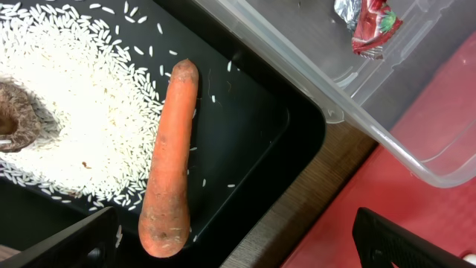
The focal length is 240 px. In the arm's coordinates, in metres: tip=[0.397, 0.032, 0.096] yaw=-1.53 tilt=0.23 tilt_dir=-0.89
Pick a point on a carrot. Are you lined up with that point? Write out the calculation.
Carrot: pixel (164, 219)
Going straight down, the gripper lands at: (214, 136)
Error right in the image ~ -0.039 m
Error up in the image ~ -0.049 m
Image right, in the arm's axes = (cos(yaw), sin(yaw)) = (cos(-1.53), sin(-1.53)) = (0.041, -0.999)
Image up, in the arm's axes = (-sin(yaw), cos(yaw)) = (0.999, 0.041)
Move = error right * image right + error up * image up = -0.039 * (0.041, -0.999) + (-0.049) * (0.999, 0.041) = (-0.051, 0.037) m
Goal = tip + move = (0.397, 0.032) + (-0.051, 0.037) = (0.346, 0.069) m
Distance to move = sqrt((-0.051)**2 + 0.037**2) = 0.063 m
Lined up (within 0.02 m)? 0.063 >= 0.02, so no
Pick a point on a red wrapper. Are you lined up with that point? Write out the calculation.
Red wrapper: pixel (379, 23)
Going straight down, the gripper lands at: (214, 136)
Error right in the image ~ 0.107 m
Error up in the image ~ 0.083 m
Image right, in the arm's axes = (cos(yaw), sin(yaw)) = (cos(-1.53), sin(-1.53)) = (0.041, -0.999)
Image up, in the arm's axes = (-sin(yaw), cos(yaw)) = (0.999, 0.041)
Move = error right * image right + error up * image up = 0.107 * (0.041, -0.999) + 0.083 * (0.999, 0.041) = (0.087, -0.103) m
Goal = tip + move = (0.397, 0.032) + (0.087, -0.103) = (0.484, -0.071) m
Distance to move = sqrt(0.087**2 + (-0.103)**2) = 0.135 m
Lined up (within 0.02 m)? 0.135 >= 0.02, so no
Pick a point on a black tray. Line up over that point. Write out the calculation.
Black tray: pixel (260, 129)
Going straight down, the gripper lands at: (214, 136)
Error right in the image ~ 0.037 m
Error up in the image ~ 0.004 m
Image right, in the arm's axes = (cos(yaw), sin(yaw)) = (cos(-1.53), sin(-1.53)) = (0.041, -0.999)
Image up, in the arm's axes = (-sin(yaw), cos(yaw)) = (0.999, 0.041)
Move = error right * image right + error up * image up = 0.037 * (0.041, -0.999) + 0.004 * (0.999, 0.041) = (0.006, -0.037) m
Goal = tip + move = (0.397, 0.032) + (0.006, -0.037) = (0.403, -0.005) m
Distance to move = sqrt(0.006**2 + (-0.037)**2) = 0.037 m
Lined up to begin with (within 0.02 m)? 0.037 >= 0.02, so no
